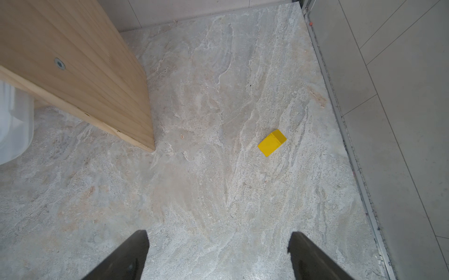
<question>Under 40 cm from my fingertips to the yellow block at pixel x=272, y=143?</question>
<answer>yes</answer>
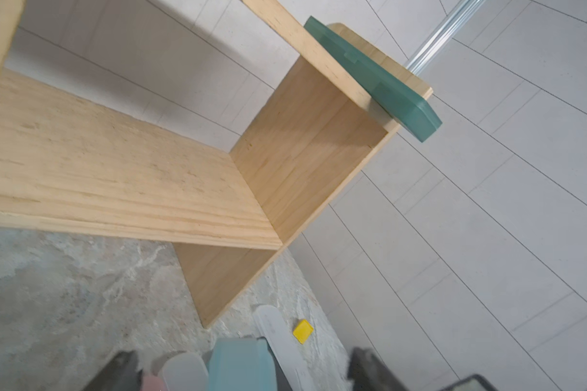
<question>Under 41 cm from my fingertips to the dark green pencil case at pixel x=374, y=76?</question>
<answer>yes</answer>
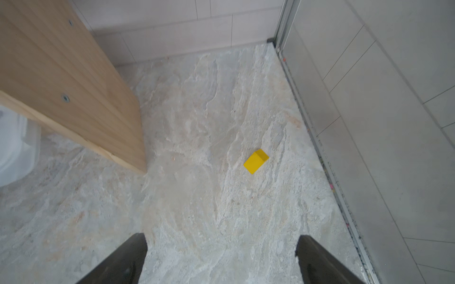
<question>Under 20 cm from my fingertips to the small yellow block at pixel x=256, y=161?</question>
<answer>no</answer>
